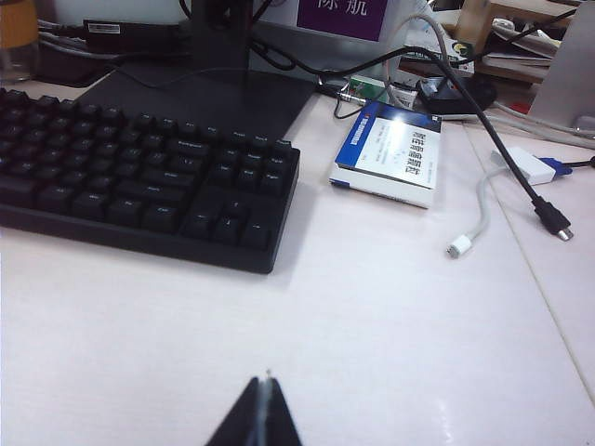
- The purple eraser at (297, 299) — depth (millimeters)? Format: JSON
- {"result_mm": null}
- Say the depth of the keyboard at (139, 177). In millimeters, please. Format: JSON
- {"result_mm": 313}
